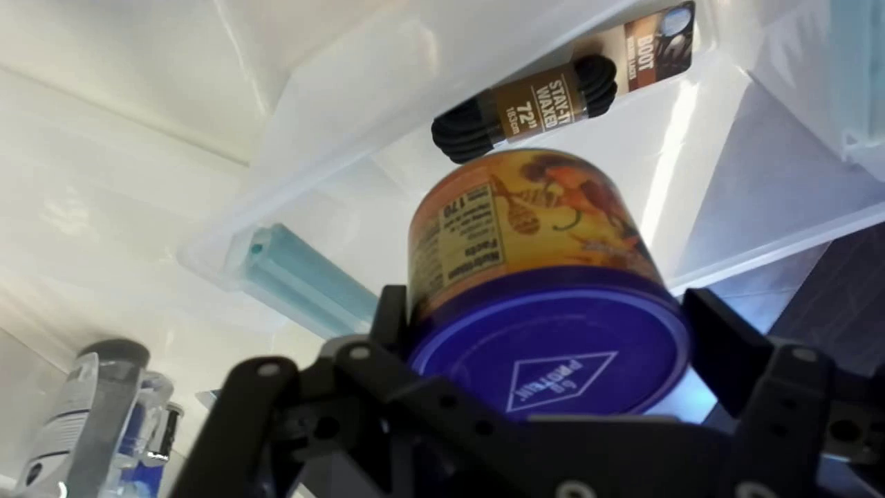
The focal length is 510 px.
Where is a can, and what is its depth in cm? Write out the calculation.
Location: (548, 326)
Opposite edges: (408, 284), (662, 284)
Size in the image = 662 - 408 = 254 px
True size ≈ 7.1 cm
Distance = focal length * true size / size in the image = 510 * 7.1 / 254 = 14.3 cm
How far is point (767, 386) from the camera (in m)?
0.097
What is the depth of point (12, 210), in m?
0.343
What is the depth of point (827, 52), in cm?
19.0
